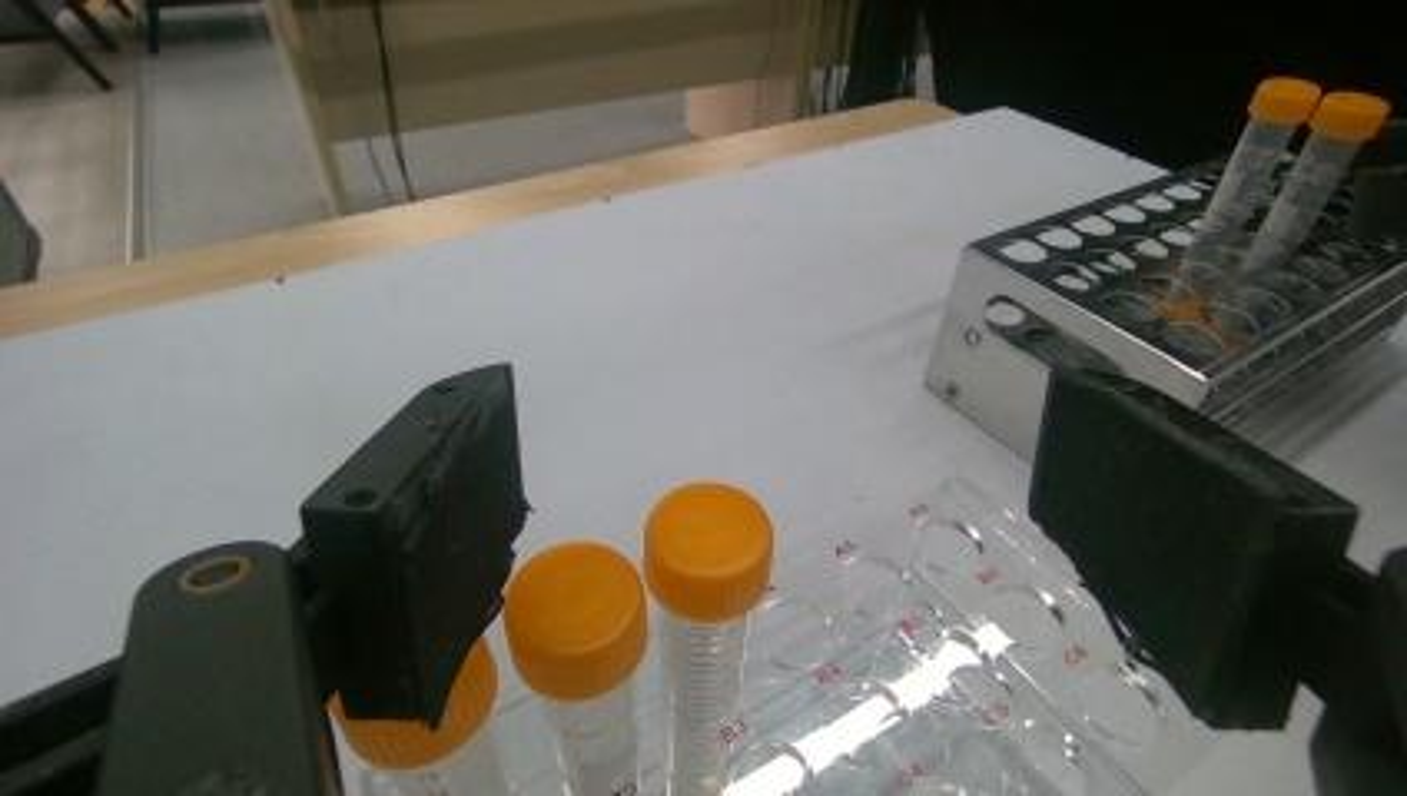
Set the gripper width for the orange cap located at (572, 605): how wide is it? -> 1.9 cm
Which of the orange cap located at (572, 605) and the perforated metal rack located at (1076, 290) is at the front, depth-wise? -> The orange cap
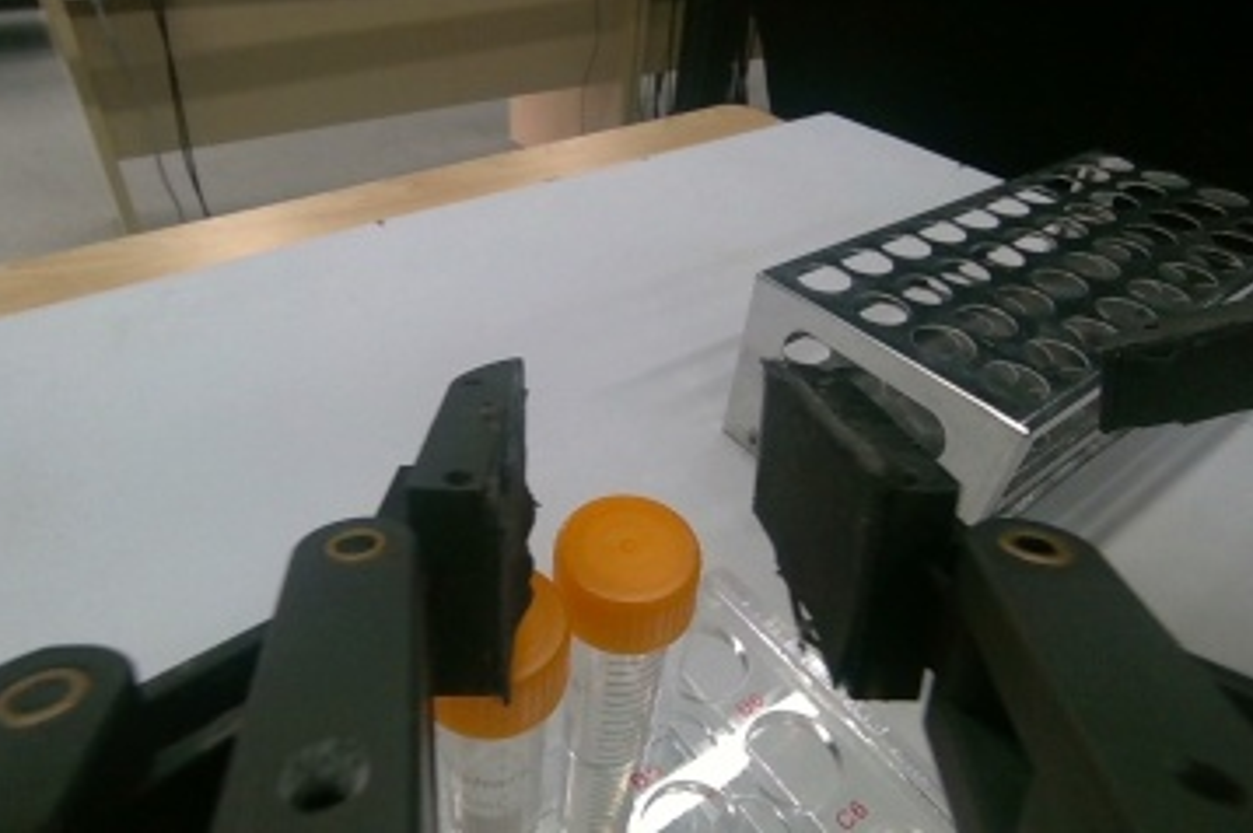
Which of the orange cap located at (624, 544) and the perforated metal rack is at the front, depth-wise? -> The orange cap
